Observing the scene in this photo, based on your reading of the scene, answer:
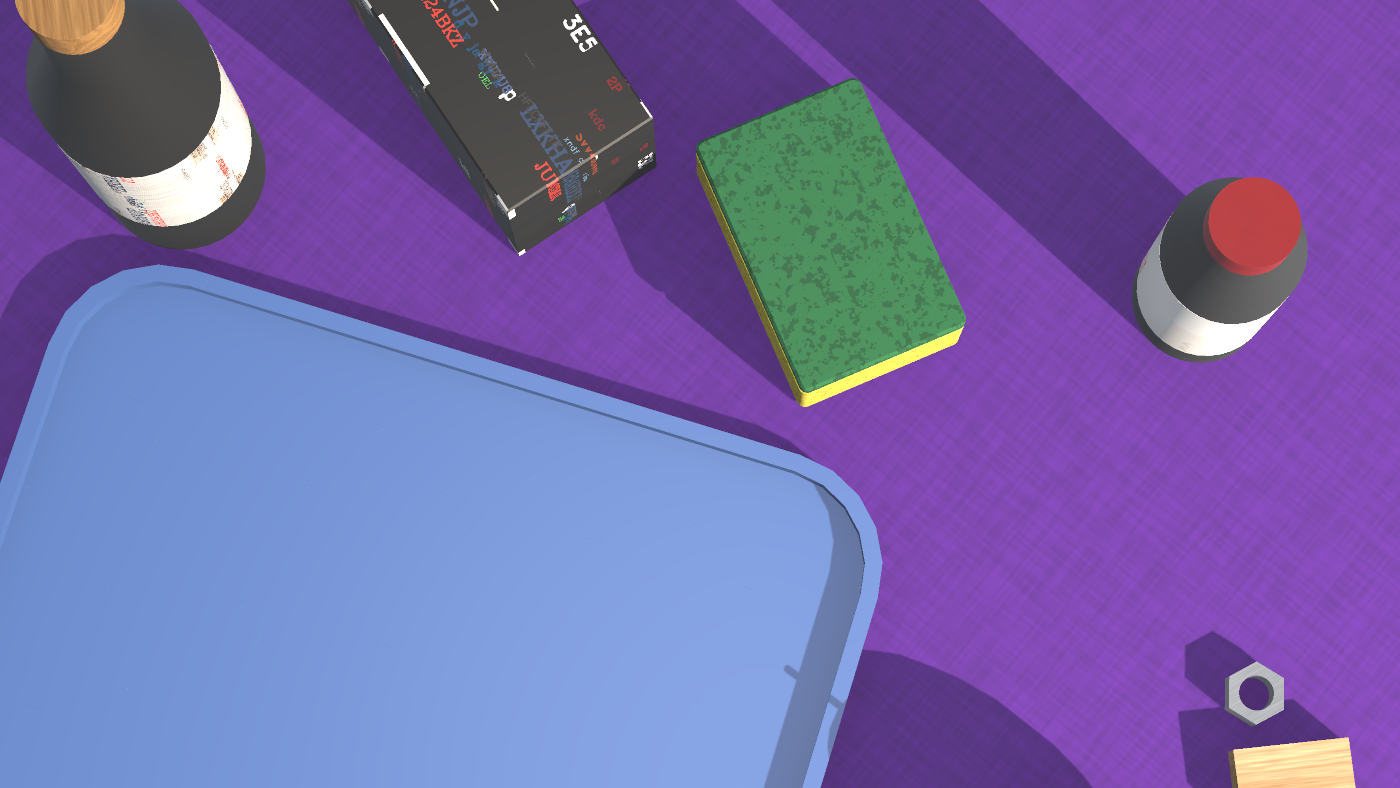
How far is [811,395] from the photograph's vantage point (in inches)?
46.80

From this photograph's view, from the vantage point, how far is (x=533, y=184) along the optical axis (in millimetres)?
1151

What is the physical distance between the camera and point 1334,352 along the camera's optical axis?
47.89 inches

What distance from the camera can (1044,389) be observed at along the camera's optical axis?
121.4 cm

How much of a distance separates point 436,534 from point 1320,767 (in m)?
0.322

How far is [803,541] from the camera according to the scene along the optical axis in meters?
1.202

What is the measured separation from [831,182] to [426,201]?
0.150 m

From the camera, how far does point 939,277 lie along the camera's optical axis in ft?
3.879

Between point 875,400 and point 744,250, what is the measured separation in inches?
3.03

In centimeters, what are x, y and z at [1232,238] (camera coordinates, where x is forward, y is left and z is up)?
(109.3, -17.2, 5.0)

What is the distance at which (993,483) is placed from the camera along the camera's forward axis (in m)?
1.209

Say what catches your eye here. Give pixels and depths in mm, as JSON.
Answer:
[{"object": "nut", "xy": [1272, 686], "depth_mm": 1187}, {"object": "bottle", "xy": [145, 116], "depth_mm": 1070}]

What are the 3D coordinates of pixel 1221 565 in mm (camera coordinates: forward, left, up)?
(1204, -186, -61)

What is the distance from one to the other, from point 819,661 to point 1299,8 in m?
0.298

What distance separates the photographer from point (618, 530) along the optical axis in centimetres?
120.3
